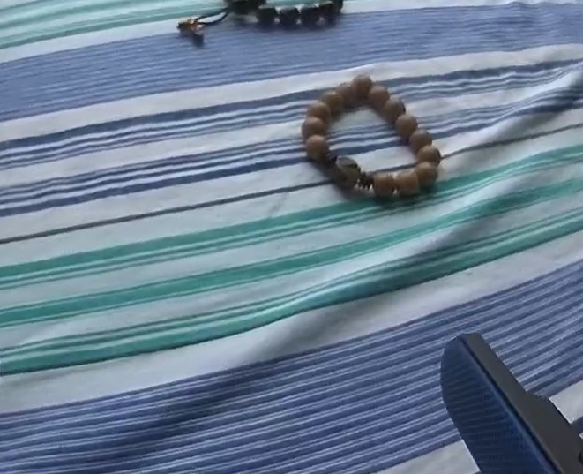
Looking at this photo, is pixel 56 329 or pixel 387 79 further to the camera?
pixel 387 79

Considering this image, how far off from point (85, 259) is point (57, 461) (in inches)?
3.35

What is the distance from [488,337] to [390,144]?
109 millimetres

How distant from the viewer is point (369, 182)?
245 millimetres

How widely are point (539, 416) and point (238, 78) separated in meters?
0.240

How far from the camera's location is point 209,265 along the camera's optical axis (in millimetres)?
220

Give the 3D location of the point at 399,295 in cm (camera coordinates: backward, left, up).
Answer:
(-22.2, -4.5, -2.4)

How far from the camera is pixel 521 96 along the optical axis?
0.304 metres

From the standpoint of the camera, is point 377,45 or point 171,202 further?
point 377,45

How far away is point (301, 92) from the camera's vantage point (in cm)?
28.2

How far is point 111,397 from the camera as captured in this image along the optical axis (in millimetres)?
183

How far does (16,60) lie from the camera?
10.85 inches

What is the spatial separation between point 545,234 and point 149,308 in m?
0.187

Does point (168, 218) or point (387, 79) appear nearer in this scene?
point (168, 218)

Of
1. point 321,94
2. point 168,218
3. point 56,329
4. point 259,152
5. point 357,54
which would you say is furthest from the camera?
point 357,54

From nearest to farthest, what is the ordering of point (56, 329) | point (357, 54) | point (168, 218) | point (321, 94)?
point (56, 329) → point (168, 218) → point (321, 94) → point (357, 54)

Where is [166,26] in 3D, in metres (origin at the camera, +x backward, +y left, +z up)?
(-0.304, 0.074, 0.127)

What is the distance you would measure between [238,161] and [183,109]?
0.044 metres

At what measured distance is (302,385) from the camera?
0.197m

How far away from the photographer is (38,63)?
276 millimetres

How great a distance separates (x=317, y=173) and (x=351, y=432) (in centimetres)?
11.9

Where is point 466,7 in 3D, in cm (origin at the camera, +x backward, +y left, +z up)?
(-35.2, -13.0, 15.9)

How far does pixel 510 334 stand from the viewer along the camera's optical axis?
0.713ft
